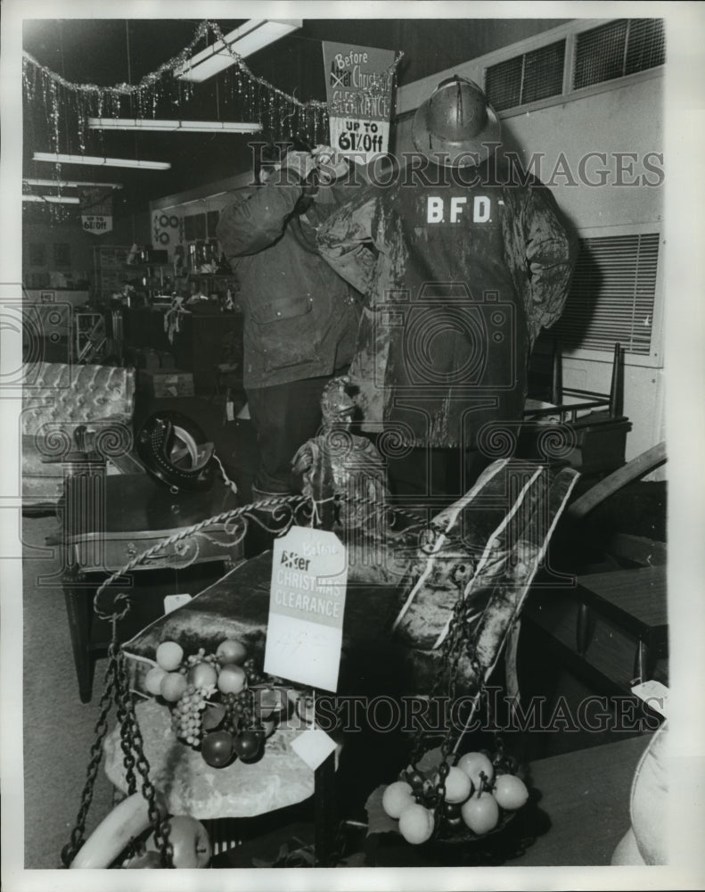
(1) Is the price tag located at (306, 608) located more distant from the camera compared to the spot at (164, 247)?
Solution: no
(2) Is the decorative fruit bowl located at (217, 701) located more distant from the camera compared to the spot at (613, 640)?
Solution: no
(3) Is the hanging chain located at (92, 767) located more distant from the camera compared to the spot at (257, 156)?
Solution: no
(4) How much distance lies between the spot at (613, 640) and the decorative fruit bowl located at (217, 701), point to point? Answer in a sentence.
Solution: The distance separating the spot at (613, 640) and the decorative fruit bowl located at (217, 701) is roughly 98.8 cm.
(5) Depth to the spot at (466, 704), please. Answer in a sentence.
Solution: The distance between the lens and the spot at (466, 704) is 172.5 cm.
